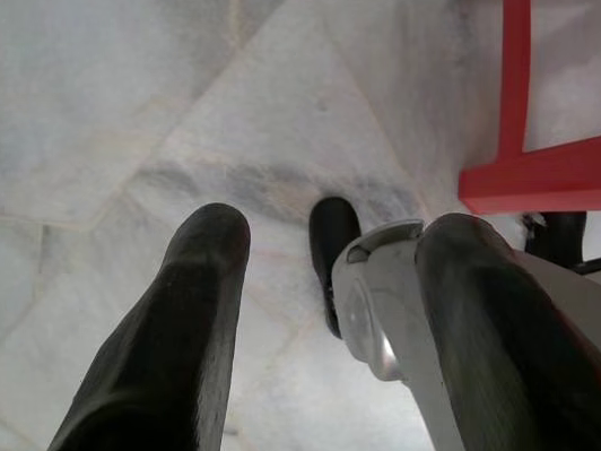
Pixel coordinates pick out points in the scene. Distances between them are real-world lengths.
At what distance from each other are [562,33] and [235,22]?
43.9 cm

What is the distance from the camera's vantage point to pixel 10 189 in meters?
0.639

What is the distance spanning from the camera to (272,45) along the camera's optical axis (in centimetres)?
61.1

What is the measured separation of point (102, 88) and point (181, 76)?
110 millimetres

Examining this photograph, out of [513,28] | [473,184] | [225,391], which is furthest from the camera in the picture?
[473,184]

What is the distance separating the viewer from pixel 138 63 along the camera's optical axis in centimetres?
61.5

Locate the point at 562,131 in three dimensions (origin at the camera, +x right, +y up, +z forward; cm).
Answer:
(36.0, 12.9, 62.5)

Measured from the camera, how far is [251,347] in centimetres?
66.5

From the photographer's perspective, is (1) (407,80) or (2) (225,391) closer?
(2) (225,391)

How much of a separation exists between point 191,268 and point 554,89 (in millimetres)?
683

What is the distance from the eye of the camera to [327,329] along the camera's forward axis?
2.173 ft

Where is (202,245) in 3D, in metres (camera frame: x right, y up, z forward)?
(-0.017, -0.004, 0.083)

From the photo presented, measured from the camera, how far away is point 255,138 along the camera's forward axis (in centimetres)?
62.8

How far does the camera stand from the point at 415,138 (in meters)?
0.629

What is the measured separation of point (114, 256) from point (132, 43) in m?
0.292

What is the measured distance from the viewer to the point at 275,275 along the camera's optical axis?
2.144ft

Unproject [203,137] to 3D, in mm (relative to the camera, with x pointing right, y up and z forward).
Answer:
(-131, 120, 628)

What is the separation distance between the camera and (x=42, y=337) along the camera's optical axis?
66.3cm

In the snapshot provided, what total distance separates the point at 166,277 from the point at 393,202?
0.590m

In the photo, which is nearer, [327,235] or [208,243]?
[208,243]

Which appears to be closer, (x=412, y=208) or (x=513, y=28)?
(x=513, y=28)

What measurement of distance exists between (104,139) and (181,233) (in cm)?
60.2

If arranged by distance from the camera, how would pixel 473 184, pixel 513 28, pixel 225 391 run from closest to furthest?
1. pixel 225 391
2. pixel 513 28
3. pixel 473 184
